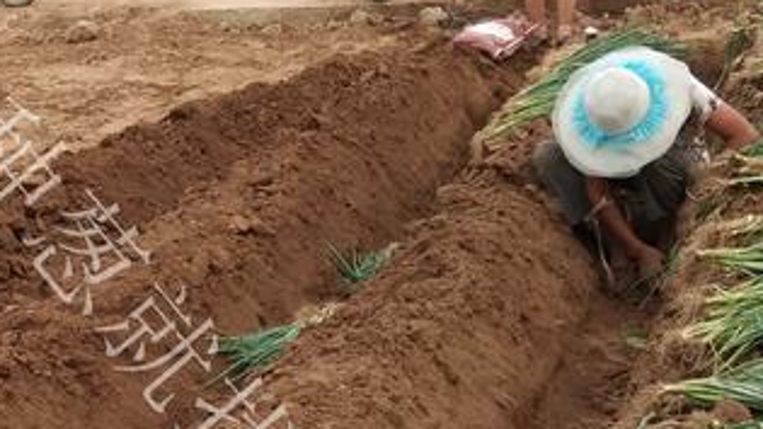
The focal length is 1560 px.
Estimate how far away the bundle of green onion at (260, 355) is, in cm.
432.8
